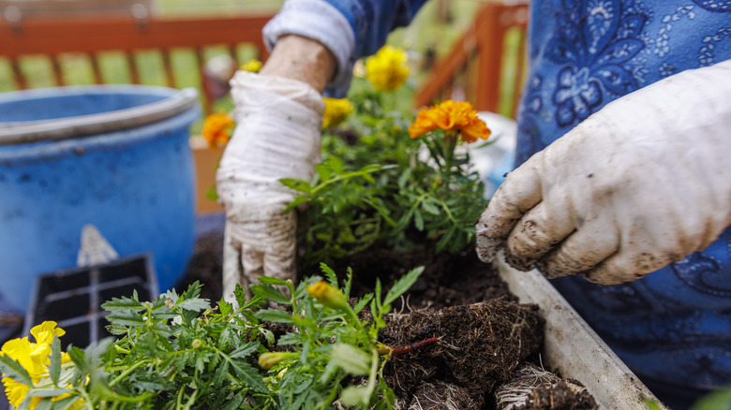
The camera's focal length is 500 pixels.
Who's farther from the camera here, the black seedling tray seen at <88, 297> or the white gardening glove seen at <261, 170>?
the black seedling tray
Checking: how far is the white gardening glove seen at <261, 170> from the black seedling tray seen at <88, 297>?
30.0 centimeters
